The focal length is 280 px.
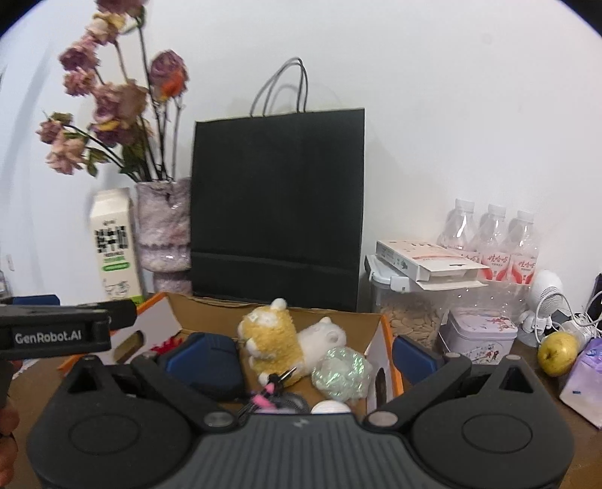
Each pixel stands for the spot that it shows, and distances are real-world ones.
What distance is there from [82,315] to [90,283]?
73.8cm

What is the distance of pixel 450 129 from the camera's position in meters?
0.36

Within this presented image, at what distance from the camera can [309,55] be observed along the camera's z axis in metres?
0.37

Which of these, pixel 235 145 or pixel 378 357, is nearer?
pixel 378 357

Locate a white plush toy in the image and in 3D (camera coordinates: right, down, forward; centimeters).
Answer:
(326, 339), at (2.7, 7.8, 31.7)

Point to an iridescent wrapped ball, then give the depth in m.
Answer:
(344, 372), 0.267 m

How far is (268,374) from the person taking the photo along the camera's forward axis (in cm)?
28.7

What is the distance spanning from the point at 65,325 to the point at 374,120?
1.493 feet

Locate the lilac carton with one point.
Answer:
[583, 380]

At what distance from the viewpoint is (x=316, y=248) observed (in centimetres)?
35.2

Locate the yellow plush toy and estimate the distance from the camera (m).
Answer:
[273, 339], 0.271 m

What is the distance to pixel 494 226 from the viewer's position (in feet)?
1.24

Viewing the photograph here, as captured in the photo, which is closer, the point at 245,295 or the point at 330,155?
the point at 330,155

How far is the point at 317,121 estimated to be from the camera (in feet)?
1.00

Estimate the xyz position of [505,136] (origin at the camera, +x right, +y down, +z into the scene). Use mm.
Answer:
(339, -225, 335)

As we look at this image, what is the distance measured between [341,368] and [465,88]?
46.2 cm

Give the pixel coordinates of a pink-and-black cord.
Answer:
(271, 391)

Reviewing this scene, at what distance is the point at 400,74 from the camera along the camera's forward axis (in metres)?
0.35

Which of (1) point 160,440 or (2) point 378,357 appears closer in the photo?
(1) point 160,440

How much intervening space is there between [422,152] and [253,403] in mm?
418

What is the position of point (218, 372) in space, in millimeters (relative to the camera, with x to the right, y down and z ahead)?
(-87, 104, 268)

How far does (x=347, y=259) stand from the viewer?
1.118ft

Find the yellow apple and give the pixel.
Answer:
[557,352]
